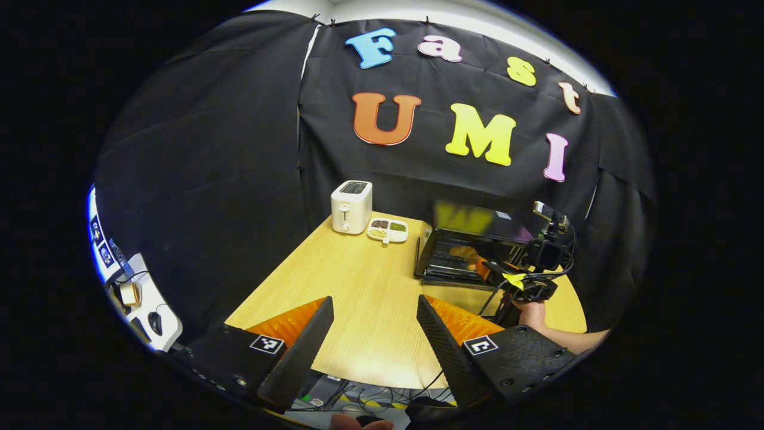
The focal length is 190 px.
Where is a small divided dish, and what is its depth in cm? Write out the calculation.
Location: (388, 230)
Opposite edges: (367, 229), (407, 233)
Size in the image = sqrt((407 - 367)^2 + (233 - 229)^2) = 40 px
Real size ≈ 14.5 cm
Distance = focal length * real size / size in the image = 190 * 14.5 / 40 = 68.9 cm
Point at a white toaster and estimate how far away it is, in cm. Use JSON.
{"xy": [351, 196], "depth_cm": 62.0}
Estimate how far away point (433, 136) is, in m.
0.744
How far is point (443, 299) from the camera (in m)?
0.438
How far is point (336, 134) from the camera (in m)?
0.772
